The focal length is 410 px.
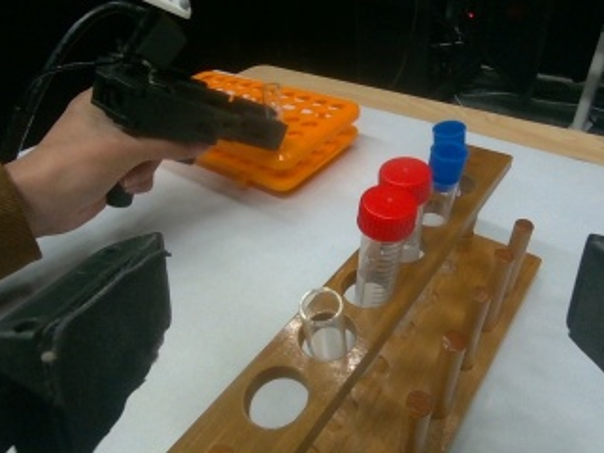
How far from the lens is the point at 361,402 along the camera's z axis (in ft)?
0.685

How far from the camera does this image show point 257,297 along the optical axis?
29.4cm

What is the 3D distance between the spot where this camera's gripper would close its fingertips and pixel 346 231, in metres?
0.225

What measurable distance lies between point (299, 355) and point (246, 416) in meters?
0.028

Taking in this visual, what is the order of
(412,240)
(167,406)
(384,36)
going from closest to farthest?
(412,240), (167,406), (384,36)

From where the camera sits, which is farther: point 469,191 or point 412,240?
point 469,191

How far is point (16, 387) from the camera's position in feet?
0.190

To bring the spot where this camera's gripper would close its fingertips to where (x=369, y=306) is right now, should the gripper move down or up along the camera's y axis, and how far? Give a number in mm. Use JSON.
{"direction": "down", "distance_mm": 27}

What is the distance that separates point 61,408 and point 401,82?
171.7 centimetres

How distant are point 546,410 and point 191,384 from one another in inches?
7.77

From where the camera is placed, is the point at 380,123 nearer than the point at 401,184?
No

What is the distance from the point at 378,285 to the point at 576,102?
6.713ft

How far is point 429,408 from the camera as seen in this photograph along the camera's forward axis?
14.6 cm

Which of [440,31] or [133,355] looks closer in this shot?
[133,355]

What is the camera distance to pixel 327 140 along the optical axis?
1.275ft

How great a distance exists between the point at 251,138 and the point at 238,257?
9.4 centimetres

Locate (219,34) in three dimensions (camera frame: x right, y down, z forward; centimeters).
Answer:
(-28.5, -67.1, 144.7)

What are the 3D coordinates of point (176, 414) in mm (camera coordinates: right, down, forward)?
(-70, 106, 234)

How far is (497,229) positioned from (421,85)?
1.480 m

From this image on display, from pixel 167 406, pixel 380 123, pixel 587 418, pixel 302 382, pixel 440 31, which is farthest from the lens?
pixel 440 31

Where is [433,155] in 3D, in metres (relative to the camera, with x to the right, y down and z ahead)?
(0.058, -0.031, 0.179)

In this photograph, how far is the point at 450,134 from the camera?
0.198 metres

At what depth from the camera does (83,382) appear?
63 mm

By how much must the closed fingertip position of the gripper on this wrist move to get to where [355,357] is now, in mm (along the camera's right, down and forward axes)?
(5, 42, 39)

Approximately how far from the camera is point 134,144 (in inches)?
11.36

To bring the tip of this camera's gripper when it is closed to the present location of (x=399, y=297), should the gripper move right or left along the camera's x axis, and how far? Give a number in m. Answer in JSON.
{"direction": "right", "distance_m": 0.025}

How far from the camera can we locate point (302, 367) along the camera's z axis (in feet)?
0.495
